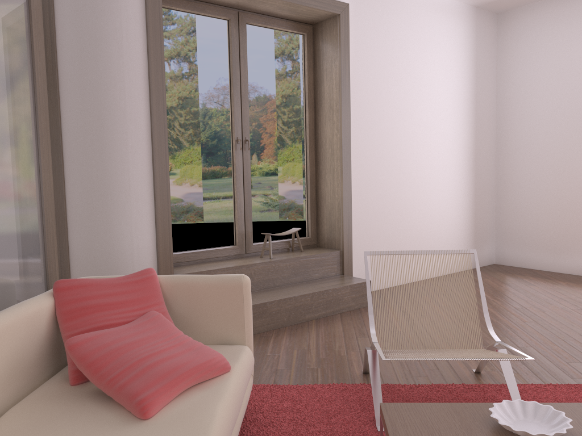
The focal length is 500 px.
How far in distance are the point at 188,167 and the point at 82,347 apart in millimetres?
2647

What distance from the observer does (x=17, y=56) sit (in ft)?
7.75

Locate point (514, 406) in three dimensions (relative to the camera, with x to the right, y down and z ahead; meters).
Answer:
(0.77, 0.65, 1.74)

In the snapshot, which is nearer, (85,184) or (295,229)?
(85,184)

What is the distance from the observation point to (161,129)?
3.79 meters

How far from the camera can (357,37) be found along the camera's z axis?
4.99 m

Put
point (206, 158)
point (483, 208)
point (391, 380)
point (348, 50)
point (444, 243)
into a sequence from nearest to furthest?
point (391, 380), point (206, 158), point (348, 50), point (444, 243), point (483, 208)

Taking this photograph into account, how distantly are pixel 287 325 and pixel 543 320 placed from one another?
2101 mm

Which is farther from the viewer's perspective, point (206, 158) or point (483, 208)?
point (483, 208)

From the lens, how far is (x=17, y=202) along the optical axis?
2341 mm

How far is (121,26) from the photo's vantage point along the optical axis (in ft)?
11.8

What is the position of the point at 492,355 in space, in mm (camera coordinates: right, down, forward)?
(975, 664, 2439)

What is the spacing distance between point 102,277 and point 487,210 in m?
5.36

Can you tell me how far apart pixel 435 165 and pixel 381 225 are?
3.61ft

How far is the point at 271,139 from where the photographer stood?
16.0 feet

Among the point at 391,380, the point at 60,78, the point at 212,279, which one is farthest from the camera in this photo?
the point at 60,78

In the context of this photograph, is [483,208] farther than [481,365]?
Yes

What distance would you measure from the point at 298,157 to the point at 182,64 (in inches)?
57.5

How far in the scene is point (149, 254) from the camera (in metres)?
3.81

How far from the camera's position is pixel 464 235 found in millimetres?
6263

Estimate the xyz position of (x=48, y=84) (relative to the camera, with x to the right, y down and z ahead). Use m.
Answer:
(-1.75, -0.96, 3.64)

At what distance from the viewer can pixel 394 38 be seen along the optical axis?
5318 millimetres

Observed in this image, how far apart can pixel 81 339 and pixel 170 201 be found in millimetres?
2027
